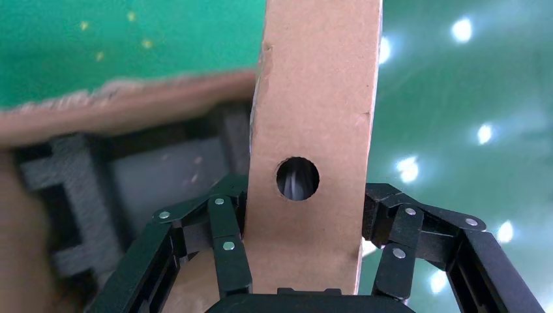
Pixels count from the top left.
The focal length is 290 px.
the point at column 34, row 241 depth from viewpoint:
40 centimeters
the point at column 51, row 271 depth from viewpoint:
42 centimeters
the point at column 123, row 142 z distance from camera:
51 centimeters
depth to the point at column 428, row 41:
69 centimeters
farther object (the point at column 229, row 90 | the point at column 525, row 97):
the point at column 525, row 97
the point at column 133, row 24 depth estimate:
48 centimeters
